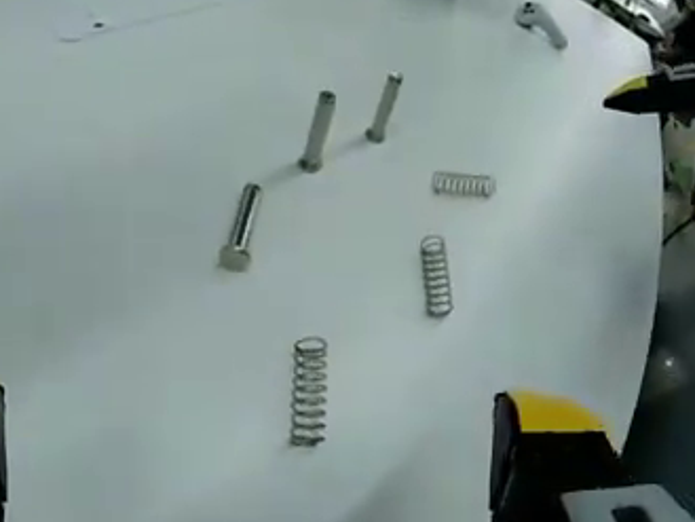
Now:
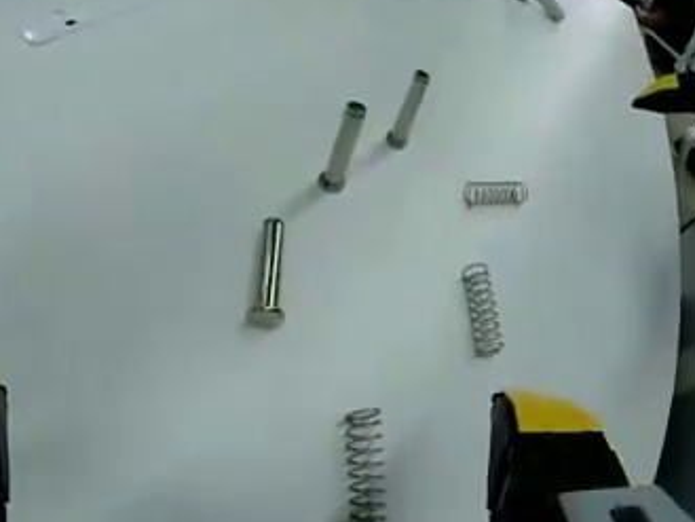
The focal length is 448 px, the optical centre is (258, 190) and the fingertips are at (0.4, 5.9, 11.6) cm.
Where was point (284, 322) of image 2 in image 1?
[251, 266]
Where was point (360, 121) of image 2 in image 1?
[331, 108]
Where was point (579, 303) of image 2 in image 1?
[540, 287]
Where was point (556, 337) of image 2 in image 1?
[512, 312]
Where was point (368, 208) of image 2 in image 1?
[343, 189]
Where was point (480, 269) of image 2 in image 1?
[436, 241]
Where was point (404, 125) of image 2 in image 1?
[381, 122]
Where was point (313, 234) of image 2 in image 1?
[288, 204]
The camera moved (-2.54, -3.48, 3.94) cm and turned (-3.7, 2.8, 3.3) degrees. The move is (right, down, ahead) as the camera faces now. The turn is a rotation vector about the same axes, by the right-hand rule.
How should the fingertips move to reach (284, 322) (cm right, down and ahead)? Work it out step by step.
Match in image 1: (251, 266)
Lens distortion: small
Corrected for the turn = (251, 266) rotated by (3.7, -2.8, -3.3) degrees = (233, 238)
Shift in y = 238 - 322 = -84 px
Pixels from centre = 238 - 190 = 48 px
Depth = (focal length * move down - pixels from centre * move ahead) / shift = (448 * (-3.48) - 48 * 3.94) / (-84) = (-1559.04 - 189.12) / (-84) = -1748.16 / (-84) = 20.8 cm
Right of the camera ≈ 1.2 cm
Down from the camera ≈ 6.3 cm
Offset = (right, down, depth) - fingertips = (1.2, 6.3, 20.8) - (0.4, 5.9, 11.6) = (0.8, 0.4, 9.2) cm
Between the fingers? no
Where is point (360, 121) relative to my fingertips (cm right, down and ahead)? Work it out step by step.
Match in image 1: (331, 108)
Lens distortion: small
Corrected for the turn = (331, 108) rotated by (3.7, -2.8, -3.3) degrees = (304, 75)
Shift in x = 304 - 360 = -56 px
Pixels from centre = 304 - 258 = 46 px
Depth = (focal length * move right - pixels from centre * move ahead) / shift = (448 * (-2.54) - 46 * 3.94) / (-56) = (-1137.92 - 181.24) / (-56) = -1319.16 / (-56) = 23.6 cm
Right of the camera = (x - centre x) * depth / focal length = (360 - 258) * 23.6 / 448 = 5.4 cm
Down from the camera = (y - centre y) * depth / focal length = (121 - 190) * 23.6 / 448 = -3.6 cm
Offset = (right, down, depth) - fingertips = (5.4, -3.6, 23.6) - (0.4, 5.9, 11.6) = (5.0, -9.5, 12.0) cm
Between the fingers? no
